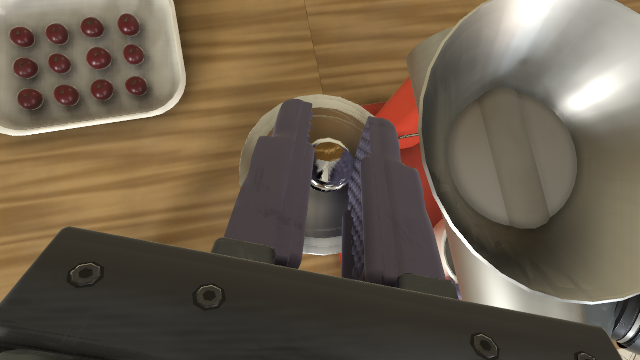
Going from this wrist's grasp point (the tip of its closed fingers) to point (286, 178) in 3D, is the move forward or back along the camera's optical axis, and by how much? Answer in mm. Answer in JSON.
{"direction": "back", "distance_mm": 49}

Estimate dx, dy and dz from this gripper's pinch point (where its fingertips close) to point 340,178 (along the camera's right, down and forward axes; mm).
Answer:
(3, 14, -5)

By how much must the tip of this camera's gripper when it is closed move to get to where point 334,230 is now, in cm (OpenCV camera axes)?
(0.1, 3.5, 1.1)

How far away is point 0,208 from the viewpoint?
41.3 centimetres

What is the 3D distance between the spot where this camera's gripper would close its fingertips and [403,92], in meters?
0.206

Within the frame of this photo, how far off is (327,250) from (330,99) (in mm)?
63

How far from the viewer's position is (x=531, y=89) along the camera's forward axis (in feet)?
0.838

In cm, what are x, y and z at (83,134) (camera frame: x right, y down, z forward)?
(-25.1, -4.8, 43.3)

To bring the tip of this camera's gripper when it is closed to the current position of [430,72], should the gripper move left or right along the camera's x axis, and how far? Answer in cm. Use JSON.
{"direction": "right", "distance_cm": 4.8}

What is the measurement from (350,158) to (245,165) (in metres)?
0.044

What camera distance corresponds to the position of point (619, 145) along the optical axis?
0.786 ft

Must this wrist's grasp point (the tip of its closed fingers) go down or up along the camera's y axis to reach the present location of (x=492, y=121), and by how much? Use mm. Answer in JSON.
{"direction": "up", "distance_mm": 22}

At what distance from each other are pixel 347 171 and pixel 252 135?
45 millimetres

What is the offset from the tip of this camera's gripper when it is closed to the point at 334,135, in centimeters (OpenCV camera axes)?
(0.2, -0.4, 1.6)

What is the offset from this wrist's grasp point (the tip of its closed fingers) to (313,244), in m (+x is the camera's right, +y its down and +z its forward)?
(-0.007, 0.040, 0.010)

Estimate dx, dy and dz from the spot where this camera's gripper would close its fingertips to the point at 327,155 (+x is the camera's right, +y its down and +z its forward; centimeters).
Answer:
(-0.2, 0.5, -0.5)

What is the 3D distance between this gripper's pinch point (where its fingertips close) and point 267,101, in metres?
0.325

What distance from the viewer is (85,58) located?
439mm

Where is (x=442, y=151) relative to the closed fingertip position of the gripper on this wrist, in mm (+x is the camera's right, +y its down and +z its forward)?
(65, -2, 79)

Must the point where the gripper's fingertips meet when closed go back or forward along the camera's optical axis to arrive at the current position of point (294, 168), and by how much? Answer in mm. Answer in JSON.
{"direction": "back", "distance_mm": 44}
